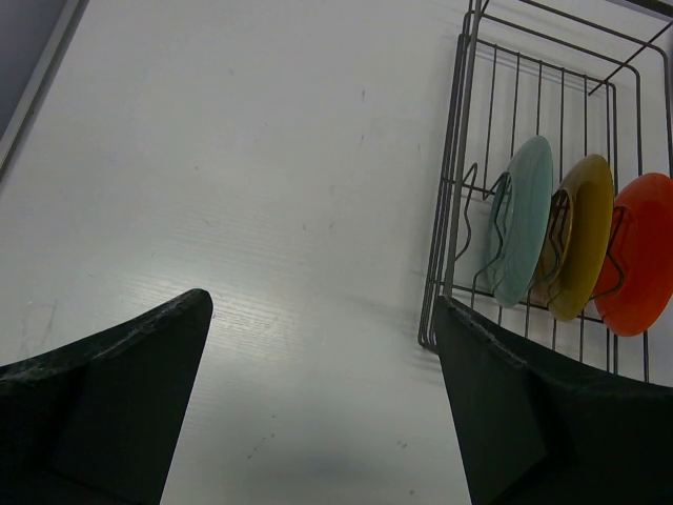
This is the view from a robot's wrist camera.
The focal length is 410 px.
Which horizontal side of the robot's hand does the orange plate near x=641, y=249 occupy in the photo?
Right.
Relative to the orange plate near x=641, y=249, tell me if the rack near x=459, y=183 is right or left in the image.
Left.
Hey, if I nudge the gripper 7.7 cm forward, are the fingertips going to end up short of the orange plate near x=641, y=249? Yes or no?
Yes.
